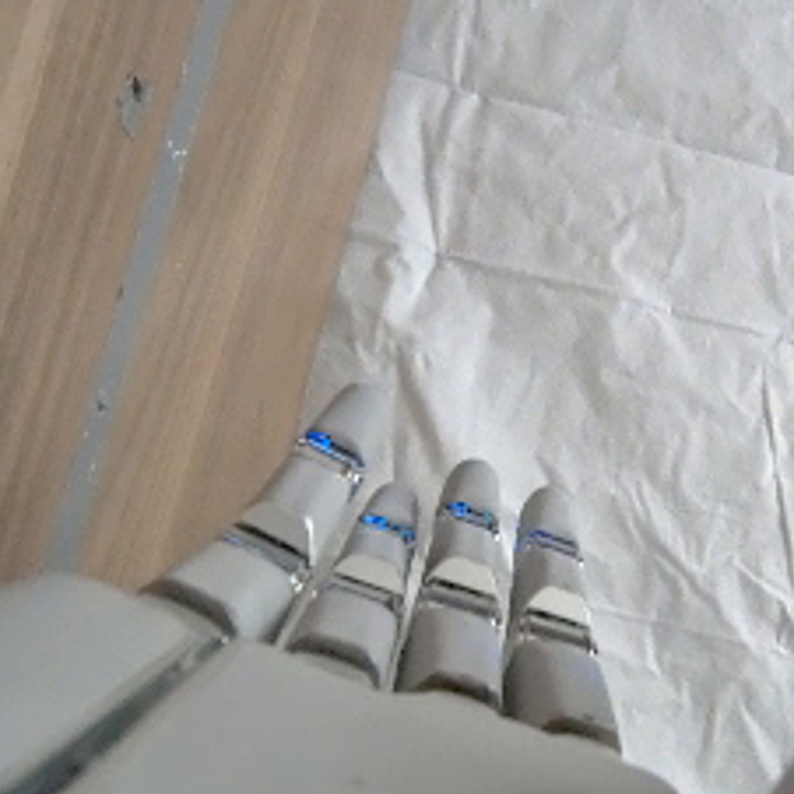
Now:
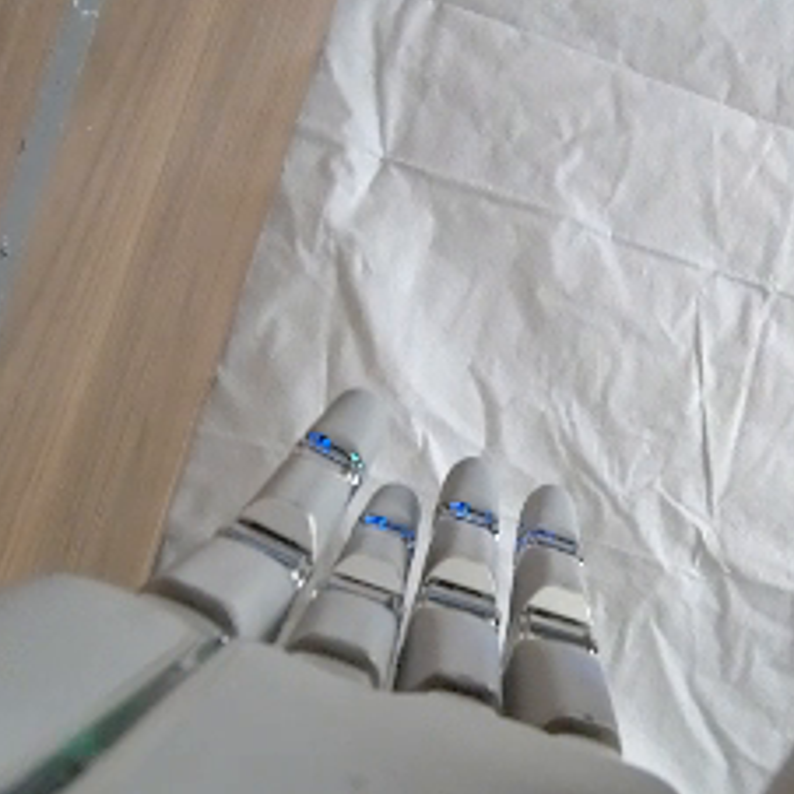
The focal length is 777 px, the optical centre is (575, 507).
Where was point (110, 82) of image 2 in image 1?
[197, 217]
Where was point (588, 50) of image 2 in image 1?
[635, 130]
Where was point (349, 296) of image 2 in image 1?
[411, 395]
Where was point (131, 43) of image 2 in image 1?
[215, 176]
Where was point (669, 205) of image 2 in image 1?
[727, 275]
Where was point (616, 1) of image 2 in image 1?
[660, 79]
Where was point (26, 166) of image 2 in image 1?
[123, 314]
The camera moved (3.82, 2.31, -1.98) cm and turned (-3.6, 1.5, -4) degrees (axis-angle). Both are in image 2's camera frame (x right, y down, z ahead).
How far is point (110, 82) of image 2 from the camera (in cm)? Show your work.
In image 1: (197, 217)
Lens distortion: small, but non-square pixels can throw off triangulation
Estimated depth ≈ 29.7 cm
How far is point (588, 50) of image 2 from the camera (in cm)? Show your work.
In image 1: (635, 130)
Lens distortion: small, but non-square pixels can throw off triangulation
Estimated depth ≈ 56.4 cm
